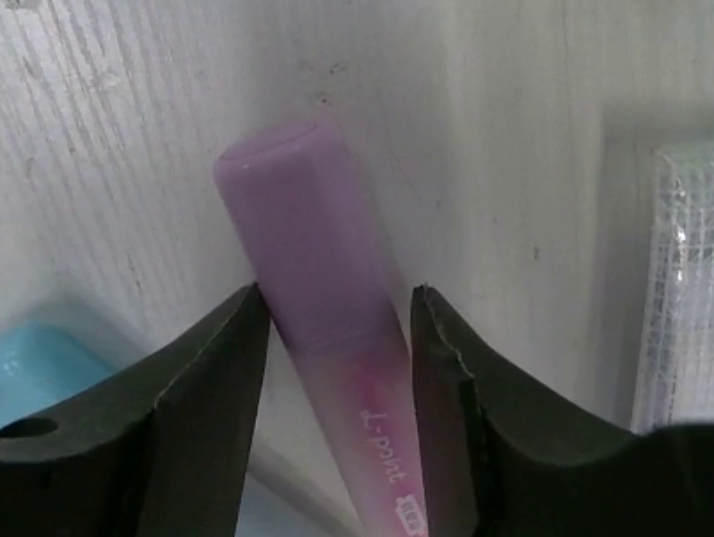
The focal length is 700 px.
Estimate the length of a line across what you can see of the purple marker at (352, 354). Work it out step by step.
Actual size ≈ 2.3 cm
Endpoints: (300, 377), (401, 334)
Size in pixels = √((401 - 300)² + (377 - 334)²) = 110 px
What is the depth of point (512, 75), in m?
0.137
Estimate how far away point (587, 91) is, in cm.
14.0
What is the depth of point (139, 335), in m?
0.150
